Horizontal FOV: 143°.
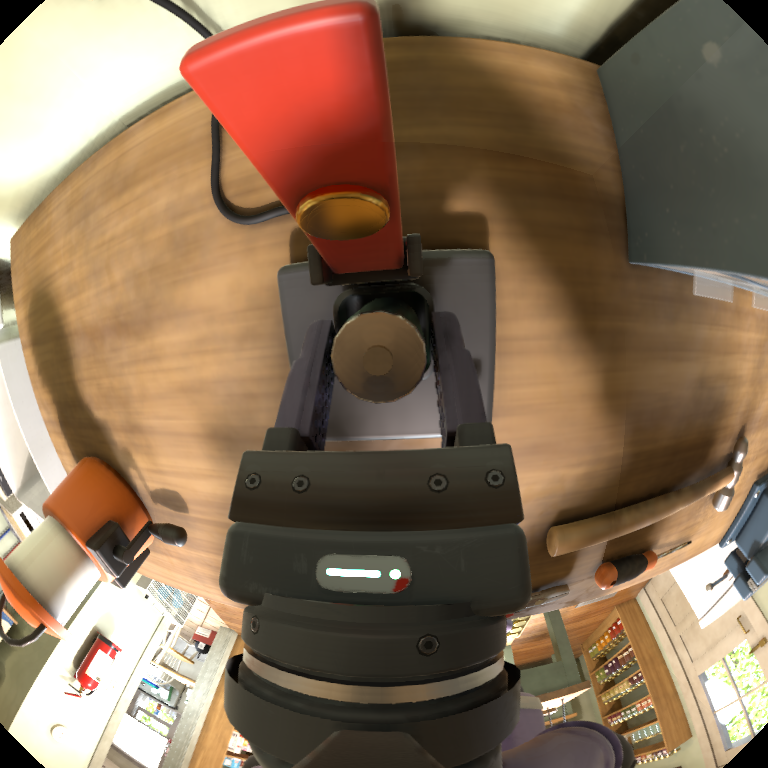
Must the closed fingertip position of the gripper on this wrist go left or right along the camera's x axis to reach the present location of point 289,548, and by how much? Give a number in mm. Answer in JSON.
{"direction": "left", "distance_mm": 20}

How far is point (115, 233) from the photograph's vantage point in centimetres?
16.8

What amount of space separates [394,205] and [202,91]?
0.040 meters

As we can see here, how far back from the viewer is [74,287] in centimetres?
18.6

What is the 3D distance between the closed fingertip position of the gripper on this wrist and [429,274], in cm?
4.6

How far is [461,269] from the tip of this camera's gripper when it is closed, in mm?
57

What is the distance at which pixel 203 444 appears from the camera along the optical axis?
230 millimetres

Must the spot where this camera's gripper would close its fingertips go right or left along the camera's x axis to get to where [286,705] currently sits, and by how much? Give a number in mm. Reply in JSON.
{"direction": "left", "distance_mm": 16}

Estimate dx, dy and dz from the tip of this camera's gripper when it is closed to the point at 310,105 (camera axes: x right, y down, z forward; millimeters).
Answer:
(-8, -10, -103)

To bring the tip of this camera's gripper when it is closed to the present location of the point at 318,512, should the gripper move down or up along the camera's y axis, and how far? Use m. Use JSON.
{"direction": "down", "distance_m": 0.051}

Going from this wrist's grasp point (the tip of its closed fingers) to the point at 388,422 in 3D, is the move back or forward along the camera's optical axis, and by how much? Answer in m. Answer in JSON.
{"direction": "forward", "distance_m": 0.052}

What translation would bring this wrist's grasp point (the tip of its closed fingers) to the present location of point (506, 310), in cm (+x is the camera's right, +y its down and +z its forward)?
(7.6, -2.3, 4.9)

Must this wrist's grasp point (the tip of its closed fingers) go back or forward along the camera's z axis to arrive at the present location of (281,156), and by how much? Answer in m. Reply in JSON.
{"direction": "back", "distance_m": 0.094}

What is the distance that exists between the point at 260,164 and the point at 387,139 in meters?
0.019

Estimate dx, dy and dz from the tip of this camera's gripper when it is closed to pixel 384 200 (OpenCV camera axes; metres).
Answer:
(0.000, -0.010, -0.080)

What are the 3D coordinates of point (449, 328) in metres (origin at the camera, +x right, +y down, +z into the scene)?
(0.024, -0.021, 0.111)

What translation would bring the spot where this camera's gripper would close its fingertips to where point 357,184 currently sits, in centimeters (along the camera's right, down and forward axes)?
(-0.4, -1.1, -8.4)

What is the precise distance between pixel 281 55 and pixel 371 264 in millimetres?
66

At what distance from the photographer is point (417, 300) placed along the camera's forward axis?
151 millimetres

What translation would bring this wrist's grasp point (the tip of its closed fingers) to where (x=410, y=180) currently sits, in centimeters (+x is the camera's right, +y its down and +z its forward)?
(1.6, -9.7, 2.6)
